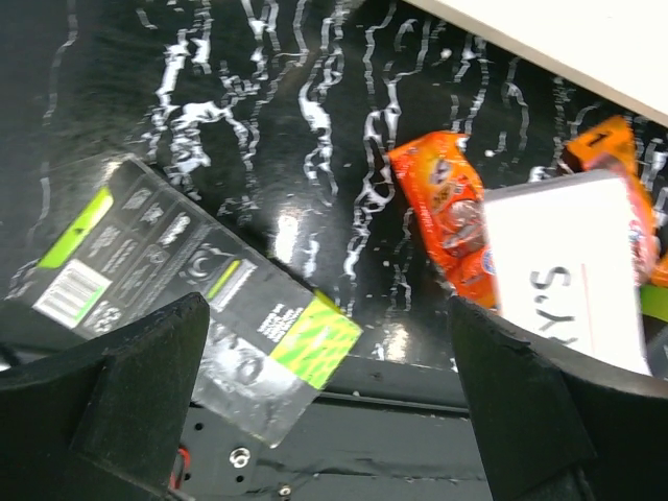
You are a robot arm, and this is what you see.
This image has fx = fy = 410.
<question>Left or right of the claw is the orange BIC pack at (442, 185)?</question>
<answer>I'd say right.</answer>
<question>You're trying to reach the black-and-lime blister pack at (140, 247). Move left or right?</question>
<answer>For the black-and-lime blister pack at (140, 247), it's left.</answer>
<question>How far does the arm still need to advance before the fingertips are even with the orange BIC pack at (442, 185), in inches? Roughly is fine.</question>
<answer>7 in along the approach axis.</answer>
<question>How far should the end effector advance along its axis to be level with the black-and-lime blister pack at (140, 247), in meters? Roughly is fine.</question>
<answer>Approximately 0.07 m.</answer>
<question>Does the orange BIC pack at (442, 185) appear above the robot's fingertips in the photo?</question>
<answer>Yes.</answer>
